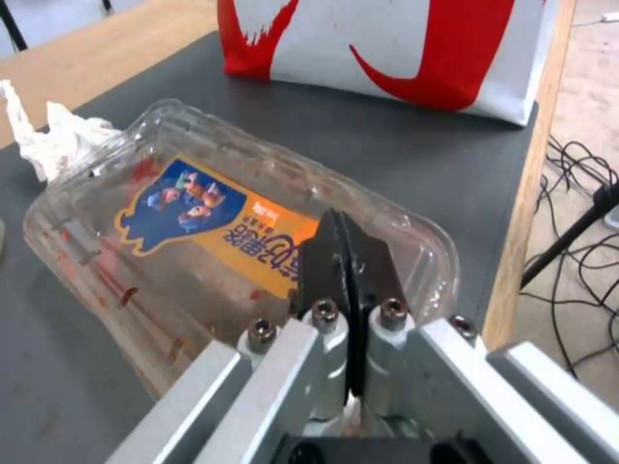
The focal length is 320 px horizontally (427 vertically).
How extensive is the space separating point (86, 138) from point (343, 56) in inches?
7.70

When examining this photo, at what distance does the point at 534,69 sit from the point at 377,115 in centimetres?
10.5

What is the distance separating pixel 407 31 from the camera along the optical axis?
20.6 cm

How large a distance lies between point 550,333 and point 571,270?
258 mm

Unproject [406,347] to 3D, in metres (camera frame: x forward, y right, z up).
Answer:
(0.087, 0.027, -0.024)

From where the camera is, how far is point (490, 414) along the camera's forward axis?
6.1 centimetres

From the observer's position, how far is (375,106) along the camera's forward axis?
260 mm

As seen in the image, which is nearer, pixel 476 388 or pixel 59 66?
pixel 476 388

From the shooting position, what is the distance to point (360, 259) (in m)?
0.118

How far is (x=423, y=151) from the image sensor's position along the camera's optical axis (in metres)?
0.218

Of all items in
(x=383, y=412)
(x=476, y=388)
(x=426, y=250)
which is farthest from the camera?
(x=426, y=250)

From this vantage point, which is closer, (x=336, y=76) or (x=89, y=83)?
(x=336, y=76)

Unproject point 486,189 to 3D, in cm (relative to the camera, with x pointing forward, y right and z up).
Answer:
(19.2, 10.9, 2.0)

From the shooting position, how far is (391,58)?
225 mm

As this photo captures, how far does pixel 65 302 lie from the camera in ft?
0.564

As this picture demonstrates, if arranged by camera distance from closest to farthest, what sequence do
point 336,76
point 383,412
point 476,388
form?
point 476,388, point 383,412, point 336,76

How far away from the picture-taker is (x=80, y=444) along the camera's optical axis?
0.420 ft

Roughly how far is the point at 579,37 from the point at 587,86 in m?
0.621

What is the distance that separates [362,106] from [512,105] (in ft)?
0.357

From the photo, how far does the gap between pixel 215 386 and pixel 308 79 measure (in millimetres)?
247

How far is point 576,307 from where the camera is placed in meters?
1.050

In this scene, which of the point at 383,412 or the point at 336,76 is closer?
the point at 383,412

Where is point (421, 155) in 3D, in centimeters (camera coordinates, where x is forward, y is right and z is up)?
(21.5, 7.7, 4.0)
